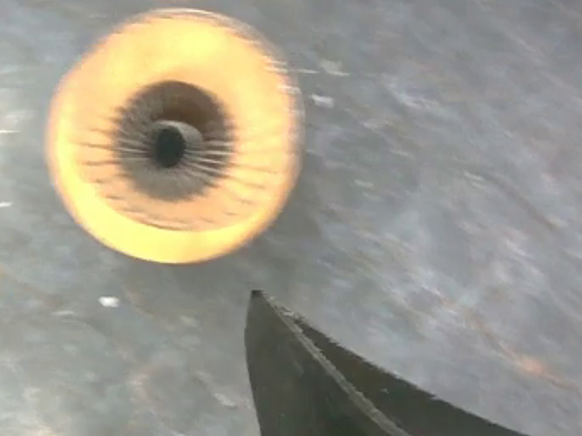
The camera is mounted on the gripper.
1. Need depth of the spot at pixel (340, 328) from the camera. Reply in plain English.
The spot at pixel (340, 328) is at a depth of 52.0 cm.
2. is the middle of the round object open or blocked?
It looks open, with a dark hole at the center.
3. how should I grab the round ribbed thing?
Grip gently by its outer rim.
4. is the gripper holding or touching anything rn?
No, the visible finger isn't holding or touching anything.
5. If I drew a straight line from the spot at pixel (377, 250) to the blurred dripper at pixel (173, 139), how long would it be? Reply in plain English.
Measured point to point, the spot at pixel (377, 250) and the blurred dripper at pixel (173, 139) are 21.4 cm apart.
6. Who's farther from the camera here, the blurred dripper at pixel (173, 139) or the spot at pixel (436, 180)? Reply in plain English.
Looking at the blurred dripper at pixel (173, 139) and the spot at pixel (436, 180), the one further back is the spot at pixel (436, 180).
